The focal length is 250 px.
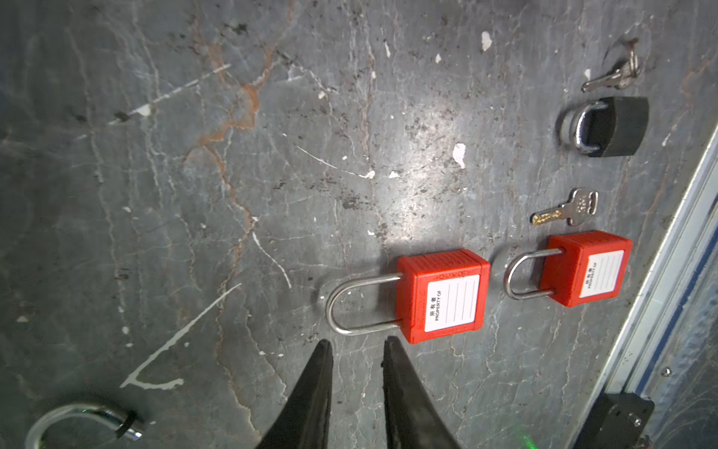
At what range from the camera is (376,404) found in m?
0.161

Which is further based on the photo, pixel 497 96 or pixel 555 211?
pixel 555 211

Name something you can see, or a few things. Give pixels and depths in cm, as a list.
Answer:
- red padlock (442, 298): 12.9 cm
- loose key (567, 211): 16.2 cm
- black padlock (610, 126): 14.3 cm

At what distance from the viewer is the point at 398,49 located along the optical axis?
0.114 meters

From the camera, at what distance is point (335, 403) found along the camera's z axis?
0.498 feet

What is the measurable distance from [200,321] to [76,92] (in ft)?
0.317

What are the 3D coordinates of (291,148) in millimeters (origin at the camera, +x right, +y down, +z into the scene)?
(-30, -27, 112)

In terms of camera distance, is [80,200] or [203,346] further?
[203,346]

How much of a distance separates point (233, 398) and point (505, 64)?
0.710ft

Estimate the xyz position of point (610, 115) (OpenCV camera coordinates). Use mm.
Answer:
(143, -52, 143)

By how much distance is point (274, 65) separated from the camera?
10.3 centimetres

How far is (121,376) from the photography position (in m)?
0.116

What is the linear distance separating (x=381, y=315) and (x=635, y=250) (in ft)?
0.683

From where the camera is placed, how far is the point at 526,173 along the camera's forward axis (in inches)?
5.86

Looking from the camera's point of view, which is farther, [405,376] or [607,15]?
[607,15]

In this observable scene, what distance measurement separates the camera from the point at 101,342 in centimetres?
11.0

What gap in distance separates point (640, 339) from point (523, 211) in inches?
7.70

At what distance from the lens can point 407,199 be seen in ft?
0.436
